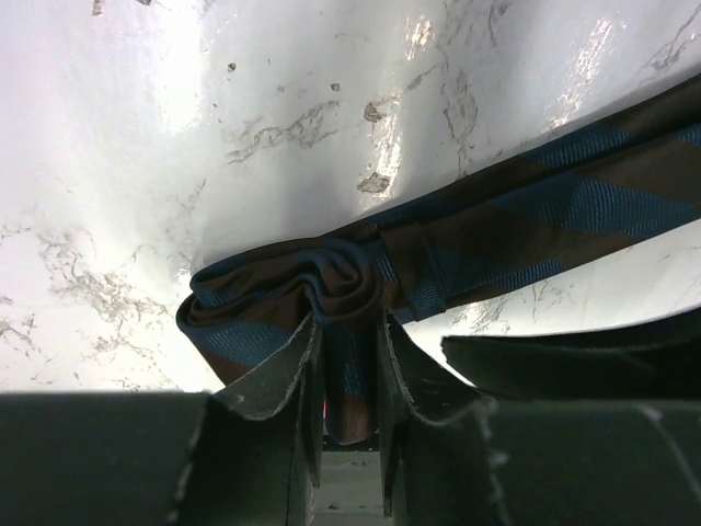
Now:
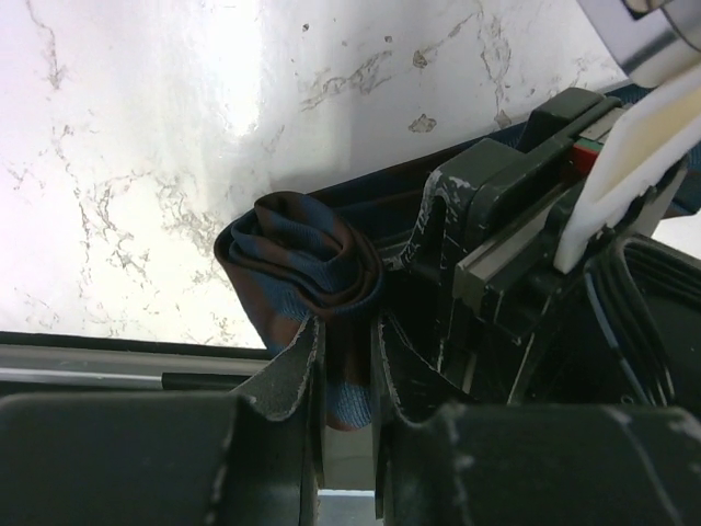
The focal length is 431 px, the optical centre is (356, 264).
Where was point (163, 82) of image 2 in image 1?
[41, 122]
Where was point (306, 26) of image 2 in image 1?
[232, 66]
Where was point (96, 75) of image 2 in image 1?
out of view
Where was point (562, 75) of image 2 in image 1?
[532, 137]
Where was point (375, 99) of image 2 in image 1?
[318, 154]
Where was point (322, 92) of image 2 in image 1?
[253, 144]
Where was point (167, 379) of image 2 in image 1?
hidden
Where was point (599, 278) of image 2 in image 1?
moved
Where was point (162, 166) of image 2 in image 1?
[46, 221]
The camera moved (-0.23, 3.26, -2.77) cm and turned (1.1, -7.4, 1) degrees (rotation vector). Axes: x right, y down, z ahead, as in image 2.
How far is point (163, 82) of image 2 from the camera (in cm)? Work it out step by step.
Match in image 1: (41, 122)
Lens distortion: small
With the camera's turn undone = (41, 122) rotated by (-1.1, 7.4, -1) degrees = (119, 147)
Disparity in y = 147 - 82 = 65 px
Pixels from centre = 147 - 264 = -117 px
Depth = (focal length × move down - pixels from centre × move ahead) / disparity = (431 × 3.26 - (-117) × (-2.77)) / 65 = (1405.06 - 324.09) / 65 = 1080.97 / 65 = 16.6 cm
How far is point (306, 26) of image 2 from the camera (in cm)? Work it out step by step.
Match in image 1: (232, 66)
Lens distortion: small
With the camera's turn undone = (232, 66) rotated by (-1.1, 7.4, -1) degrees = (288, 83)
Disparity in y = 83 - 26 = 57 px
Pixels from centre = 83 - 264 = -181 px
Depth = (focal length × move down - pixels from centre × move ahead) / disparity = (431 × 3.26 - (-181) × (-2.77)) / 57 = (1405.06 - 501.37) / 57 = 903.69 / 57 = 15.9 cm
